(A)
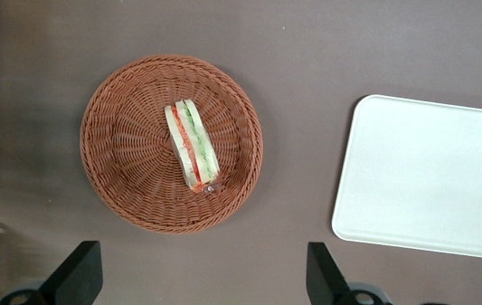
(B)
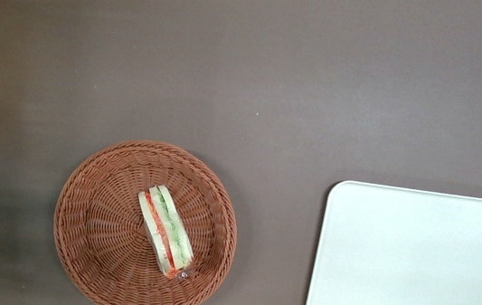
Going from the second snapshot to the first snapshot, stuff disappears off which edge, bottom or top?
Top
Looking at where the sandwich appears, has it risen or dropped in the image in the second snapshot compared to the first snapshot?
Dropped
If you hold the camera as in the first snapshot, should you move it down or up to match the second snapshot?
Up
